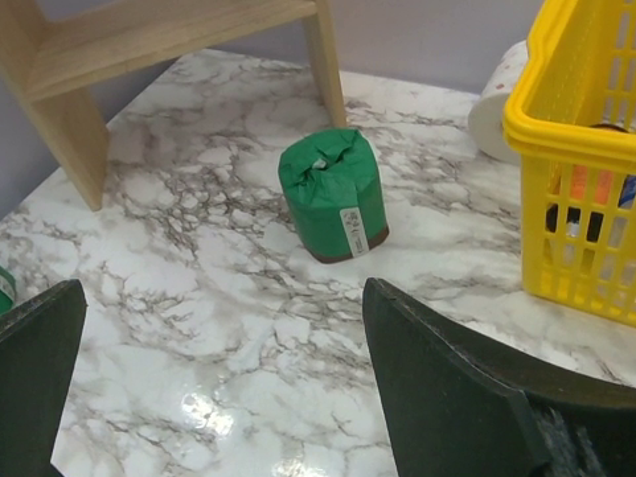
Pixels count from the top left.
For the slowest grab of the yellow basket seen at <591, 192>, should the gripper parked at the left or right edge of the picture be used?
left
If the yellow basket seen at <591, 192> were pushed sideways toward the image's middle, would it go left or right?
left
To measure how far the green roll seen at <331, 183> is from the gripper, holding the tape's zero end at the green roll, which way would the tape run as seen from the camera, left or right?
left
